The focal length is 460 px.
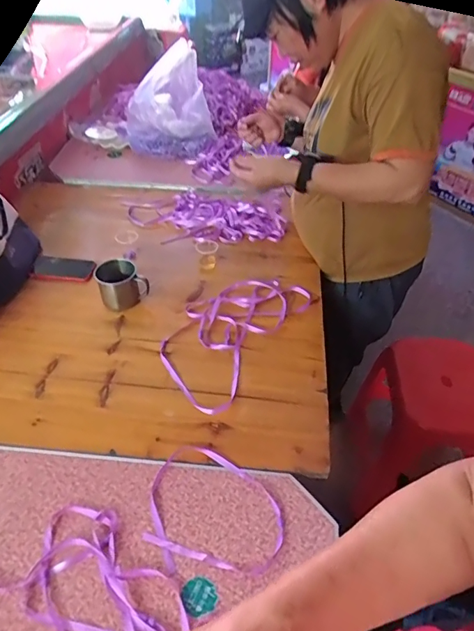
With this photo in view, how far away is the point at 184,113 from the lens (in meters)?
1.460

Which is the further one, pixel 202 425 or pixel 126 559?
pixel 202 425

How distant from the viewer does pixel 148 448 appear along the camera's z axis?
0.739 meters

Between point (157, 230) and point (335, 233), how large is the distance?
47.5cm

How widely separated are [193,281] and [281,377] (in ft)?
1.206

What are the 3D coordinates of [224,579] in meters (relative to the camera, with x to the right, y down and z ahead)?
(-0.017, 0.343, 0.603)

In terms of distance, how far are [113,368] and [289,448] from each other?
1.148ft

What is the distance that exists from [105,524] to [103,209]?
33.41 inches

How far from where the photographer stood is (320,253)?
3.524 feet

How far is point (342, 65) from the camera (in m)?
1.015

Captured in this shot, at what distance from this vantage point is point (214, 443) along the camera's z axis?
0.746 metres

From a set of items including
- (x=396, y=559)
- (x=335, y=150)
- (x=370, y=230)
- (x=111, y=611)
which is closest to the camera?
(x=396, y=559)

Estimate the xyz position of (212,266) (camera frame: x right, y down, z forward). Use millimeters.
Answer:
(-57, -116, 1091)

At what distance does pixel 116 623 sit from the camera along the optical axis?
1.838ft

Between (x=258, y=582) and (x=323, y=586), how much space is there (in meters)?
0.343

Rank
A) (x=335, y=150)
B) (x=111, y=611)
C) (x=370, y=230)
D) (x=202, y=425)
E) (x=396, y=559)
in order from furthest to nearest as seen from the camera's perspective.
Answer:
(x=335, y=150) → (x=370, y=230) → (x=202, y=425) → (x=111, y=611) → (x=396, y=559)

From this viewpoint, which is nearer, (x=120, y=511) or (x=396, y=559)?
(x=396, y=559)

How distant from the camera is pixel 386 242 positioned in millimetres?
950

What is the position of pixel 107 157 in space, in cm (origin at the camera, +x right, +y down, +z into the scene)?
(-42.1, -51.7, 151.0)

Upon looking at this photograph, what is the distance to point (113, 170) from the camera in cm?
152.8

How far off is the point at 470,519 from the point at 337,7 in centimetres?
106.2

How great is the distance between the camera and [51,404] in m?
0.796

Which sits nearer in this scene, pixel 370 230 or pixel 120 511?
pixel 120 511
